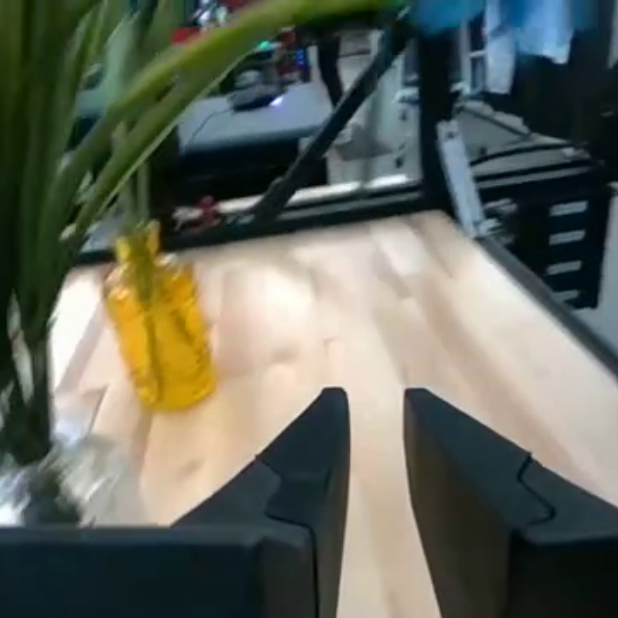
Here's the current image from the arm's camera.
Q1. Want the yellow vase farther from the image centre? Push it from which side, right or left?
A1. right

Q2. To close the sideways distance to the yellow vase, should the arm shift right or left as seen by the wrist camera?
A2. left

